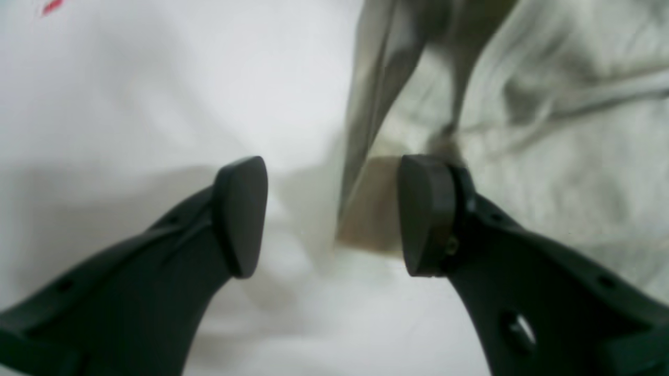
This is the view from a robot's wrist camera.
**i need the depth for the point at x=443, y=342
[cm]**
That's 13.4 cm.

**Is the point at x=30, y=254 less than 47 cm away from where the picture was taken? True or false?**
True

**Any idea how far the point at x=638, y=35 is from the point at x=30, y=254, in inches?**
14.6 in or so.

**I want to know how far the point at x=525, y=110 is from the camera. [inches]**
About 4.5 in from the camera.

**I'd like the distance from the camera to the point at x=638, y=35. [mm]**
Close to 110 mm.

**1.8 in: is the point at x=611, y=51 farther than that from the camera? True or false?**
True

